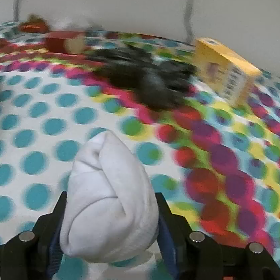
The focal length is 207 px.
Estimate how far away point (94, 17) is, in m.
0.338
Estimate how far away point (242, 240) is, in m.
0.123
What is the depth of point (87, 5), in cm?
32.3
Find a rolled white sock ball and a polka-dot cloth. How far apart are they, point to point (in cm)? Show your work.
Rolled white sock ball: pixel (110, 202), depth: about 7.5 cm
Polka-dot cloth: pixel (48, 124), depth: about 20.6 cm
Gap in the image plane: about 7.6 cm
Depth gap = 20.6 - 7.5 = 13.1 cm
Distance = sqrt(gap in the image plane^2 + depth gap^2) = sqrt(7.6^2 + 13.1^2) = 15.1 cm
